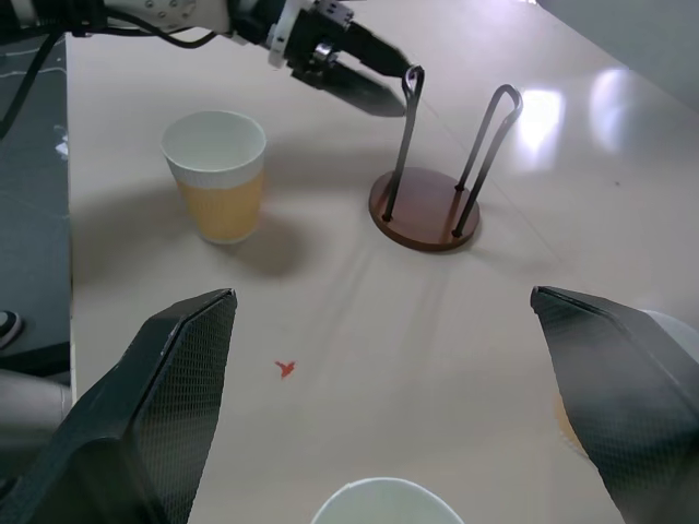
[request] what is distance of the spot at (139, 236) to the camera
Roughly is fine. Reply in plain English.
[reply] From the viewpoint of this photo, the spot at (139, 236) is 354 millimeters away.
[request] Let me know the depth of the spot at (150, 233). Roughly is fine. Reply in plain English.
[reply] The spot at (150, 233) has a depth from the camera of 358 millimeters.
[request] Find the distance between the spot at (149, 373) and the camera. Roughly is fine. Reply in plain English.
[reply] From the lens, the spot at (149, 373) is about 65 millimeters away.
[request] Find the depth of the spot at (244, 216). Roughly is fine. Reply in plain English.
[reply] The image puts the spot at (244, 216) at a depth of 333 millimeters.
[request] depth from camera for the spot at (481, 296)
Roughly is fine. Reply in plain English.
[reply] The estimated depth of the spot at (481, 296) from the camera is 351 millimeters.
[request] From the viewpoint of this shot, is the spot at (466, 271) under 600 millimeters away?
[reply] Yes
